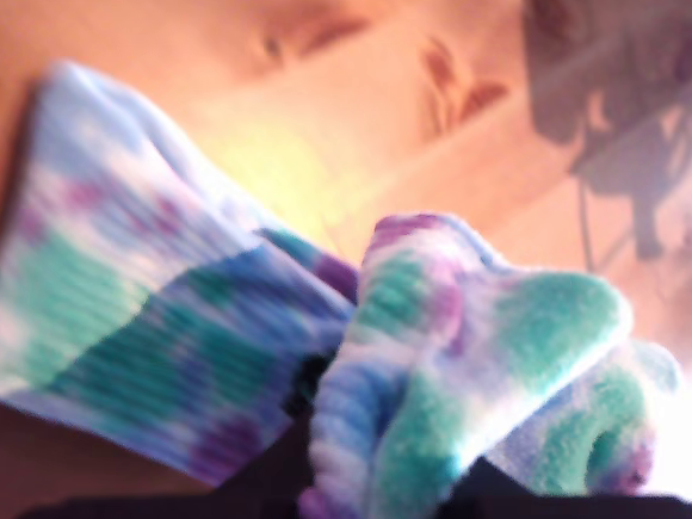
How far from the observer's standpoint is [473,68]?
8.71 inches

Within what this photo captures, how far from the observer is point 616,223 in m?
0.270

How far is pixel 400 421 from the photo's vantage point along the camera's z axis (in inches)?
3.38

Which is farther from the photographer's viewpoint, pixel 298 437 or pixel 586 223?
pixel 586 223

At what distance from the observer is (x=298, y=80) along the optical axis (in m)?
0.185

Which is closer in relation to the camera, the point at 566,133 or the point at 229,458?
the point at 229,458

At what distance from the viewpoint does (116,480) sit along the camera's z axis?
162 mm

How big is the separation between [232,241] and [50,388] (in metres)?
0.061

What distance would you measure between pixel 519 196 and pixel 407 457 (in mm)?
178

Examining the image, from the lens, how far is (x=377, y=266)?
10.8cm

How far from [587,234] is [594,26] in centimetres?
9.6

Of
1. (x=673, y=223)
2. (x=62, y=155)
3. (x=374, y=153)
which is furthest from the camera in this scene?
(x=673, y=223)

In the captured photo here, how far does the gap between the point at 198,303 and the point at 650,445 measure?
12.6 centimetres

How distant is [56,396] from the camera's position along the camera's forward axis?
144 millimetres

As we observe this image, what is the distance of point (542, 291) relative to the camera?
0.098 metres

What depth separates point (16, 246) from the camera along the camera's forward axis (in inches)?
5.44

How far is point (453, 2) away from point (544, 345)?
170mm

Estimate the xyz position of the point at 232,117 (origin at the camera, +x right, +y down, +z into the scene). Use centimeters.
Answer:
(-3.6, -4.5, 17.5)

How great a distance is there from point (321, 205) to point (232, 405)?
7.5 cm

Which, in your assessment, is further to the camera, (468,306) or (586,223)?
(586,223)

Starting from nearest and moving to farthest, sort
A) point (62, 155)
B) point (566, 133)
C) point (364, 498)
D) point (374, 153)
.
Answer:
point (364, 498) → point (62, 155) → point (374, 153) → point (566, 133)

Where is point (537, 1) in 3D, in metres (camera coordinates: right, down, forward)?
(0.082, -0.111, 0.236)

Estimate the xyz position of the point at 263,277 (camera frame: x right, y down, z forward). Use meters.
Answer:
(-0.024, 0.005, 0.155)
